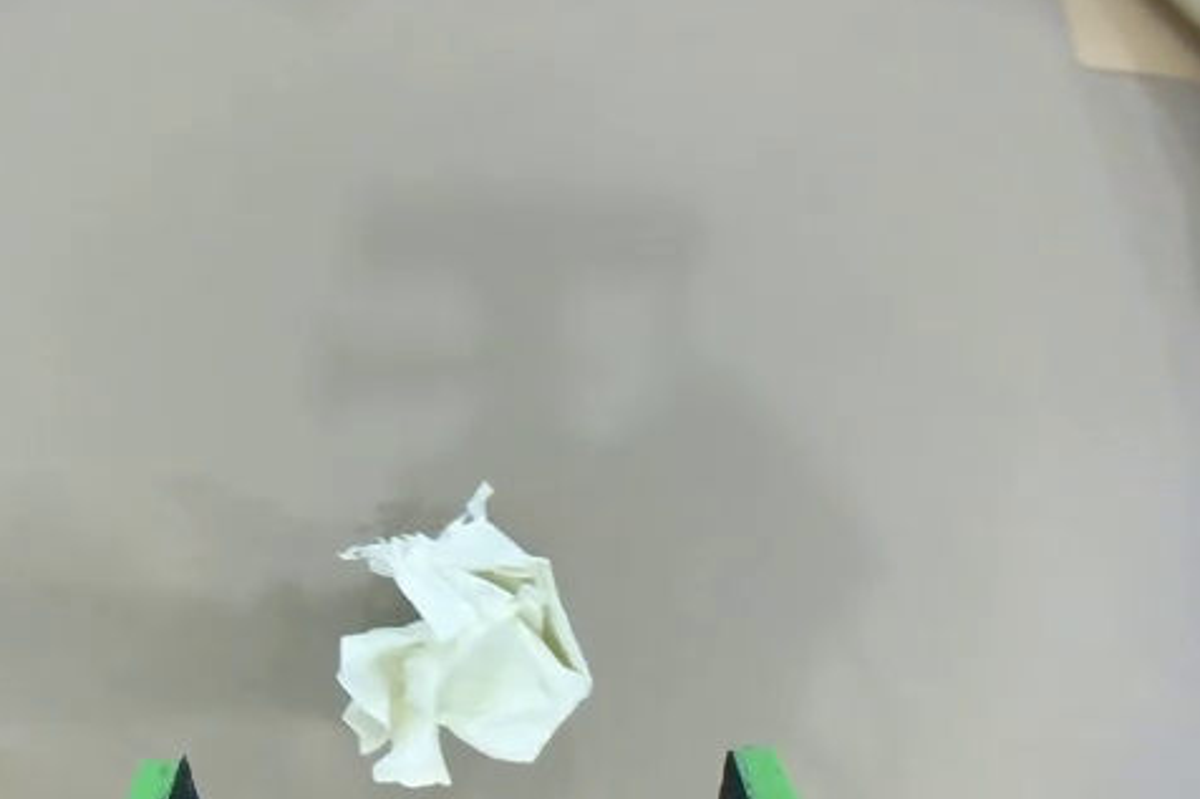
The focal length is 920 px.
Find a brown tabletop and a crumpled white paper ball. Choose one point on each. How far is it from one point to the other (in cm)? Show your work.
Brown tabletop: at (802, 270), depth ≈ 20.5 cm
Crumpled white paper ball: at (455, 671), depth ≈ 20.4 cm
Difference across the image ≈ 12.6 cm
Depth difference = 20.5 − 20.4 = 0.1 cm
Total distance = √(difference across the image² + depth difference²) = √(12.6² + 0.1²) = 12.6 cm
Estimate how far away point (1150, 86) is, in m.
0.193
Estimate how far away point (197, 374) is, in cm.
21.2
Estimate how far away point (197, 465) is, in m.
0.215
